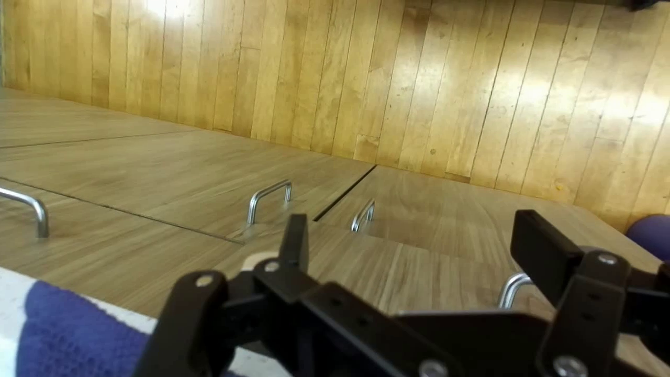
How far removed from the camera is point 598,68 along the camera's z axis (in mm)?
815

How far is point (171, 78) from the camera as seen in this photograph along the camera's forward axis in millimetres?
1058

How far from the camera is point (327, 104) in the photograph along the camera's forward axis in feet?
3.177

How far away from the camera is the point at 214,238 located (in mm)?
343

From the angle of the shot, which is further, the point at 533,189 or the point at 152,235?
the point at 533,189

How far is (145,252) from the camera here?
0.299 metres

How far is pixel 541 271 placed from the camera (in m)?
0.139

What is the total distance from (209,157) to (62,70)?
32.05 inches

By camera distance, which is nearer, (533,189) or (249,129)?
(533,189)

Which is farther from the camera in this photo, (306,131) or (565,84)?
(306,131)

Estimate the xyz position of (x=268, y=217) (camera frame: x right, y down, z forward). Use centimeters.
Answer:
(-7.7, 3.6, 42.0)

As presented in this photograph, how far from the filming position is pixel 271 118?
1.011 m

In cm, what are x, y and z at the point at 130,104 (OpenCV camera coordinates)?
(-60.2, -22.8, 110.3)

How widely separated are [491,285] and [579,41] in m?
0.785

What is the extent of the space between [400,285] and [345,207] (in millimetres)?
276

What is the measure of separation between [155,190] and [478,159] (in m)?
0.717

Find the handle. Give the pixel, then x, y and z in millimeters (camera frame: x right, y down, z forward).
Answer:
[511,291], at (97, 61, 216)

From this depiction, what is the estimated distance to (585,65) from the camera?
0.820 meters
